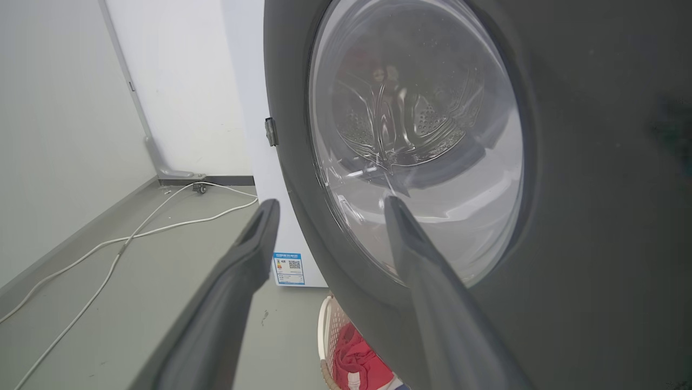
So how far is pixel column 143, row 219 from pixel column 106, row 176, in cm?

20.2 cm

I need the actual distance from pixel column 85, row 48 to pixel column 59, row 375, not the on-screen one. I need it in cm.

95.4 cm

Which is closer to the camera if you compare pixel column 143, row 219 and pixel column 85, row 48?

pixel column 85, row 48

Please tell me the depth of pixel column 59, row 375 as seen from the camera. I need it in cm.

52.4 cm

